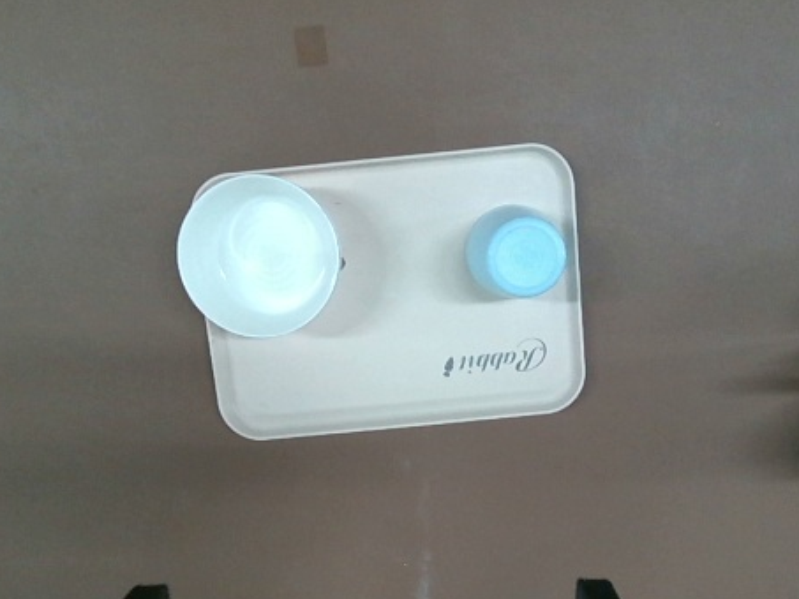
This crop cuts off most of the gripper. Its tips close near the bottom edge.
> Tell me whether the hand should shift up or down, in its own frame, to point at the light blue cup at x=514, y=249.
up
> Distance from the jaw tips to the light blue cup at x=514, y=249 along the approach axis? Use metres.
approx. 0.312 m
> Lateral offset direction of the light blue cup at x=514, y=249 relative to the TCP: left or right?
right
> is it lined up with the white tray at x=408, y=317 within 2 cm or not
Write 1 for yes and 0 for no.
0
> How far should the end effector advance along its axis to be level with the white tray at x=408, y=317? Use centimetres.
approx. 40.9 cm
